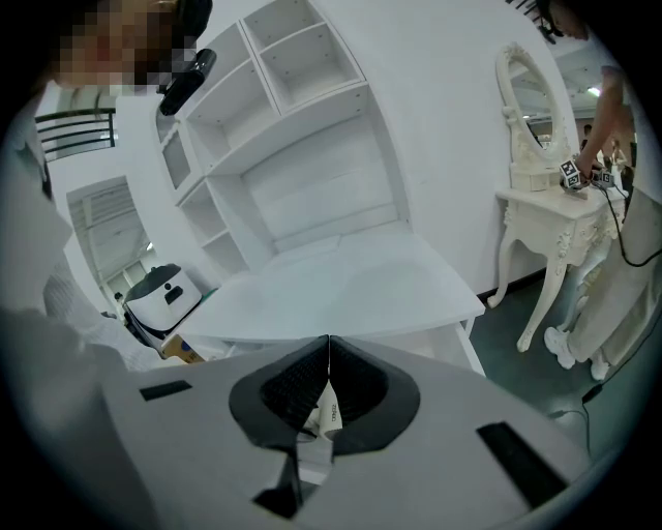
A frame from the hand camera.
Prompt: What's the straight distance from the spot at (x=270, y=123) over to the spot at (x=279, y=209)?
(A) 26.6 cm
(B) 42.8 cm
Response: (B)

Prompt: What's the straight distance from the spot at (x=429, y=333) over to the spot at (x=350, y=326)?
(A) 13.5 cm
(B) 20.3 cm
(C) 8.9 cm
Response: (B)

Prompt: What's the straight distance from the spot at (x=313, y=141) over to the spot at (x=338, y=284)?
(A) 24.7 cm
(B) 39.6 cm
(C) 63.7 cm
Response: (C)

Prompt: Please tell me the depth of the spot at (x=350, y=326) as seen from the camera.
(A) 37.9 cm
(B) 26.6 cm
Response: (B)

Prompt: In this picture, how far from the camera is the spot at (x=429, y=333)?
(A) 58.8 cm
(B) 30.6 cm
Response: (B)

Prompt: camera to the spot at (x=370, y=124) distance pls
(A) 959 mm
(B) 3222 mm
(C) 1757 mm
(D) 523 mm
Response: (D)

